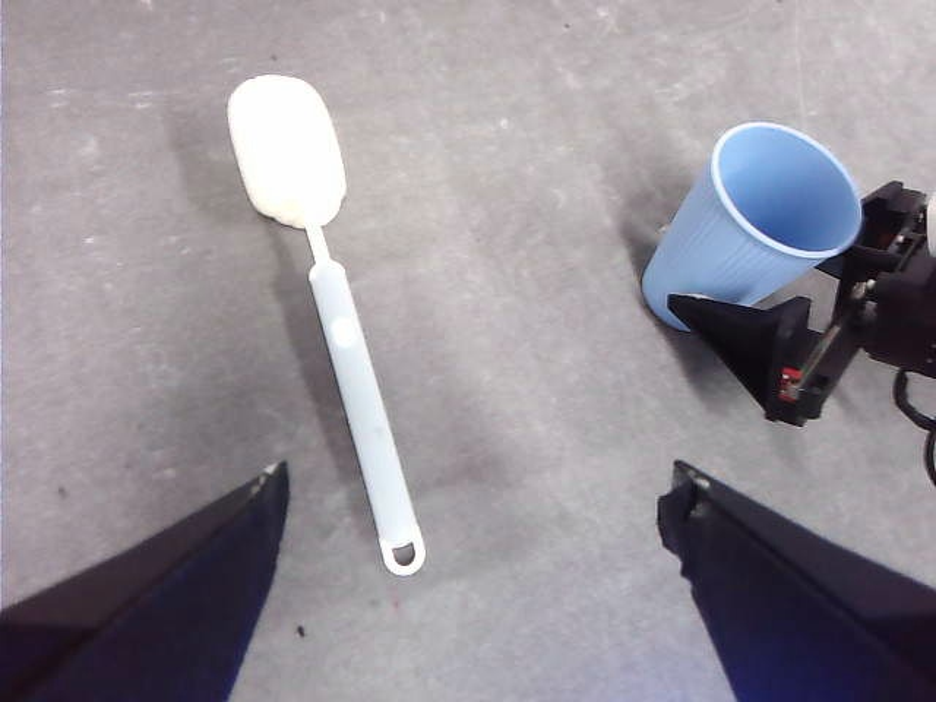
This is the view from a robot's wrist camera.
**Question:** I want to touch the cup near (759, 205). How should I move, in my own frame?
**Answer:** right 16 cm, up 2 cm, forward 28 cm

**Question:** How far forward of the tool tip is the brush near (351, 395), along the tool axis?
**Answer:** 19 cm

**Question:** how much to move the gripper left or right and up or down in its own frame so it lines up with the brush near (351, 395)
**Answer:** left 6 cm, down 6 cm

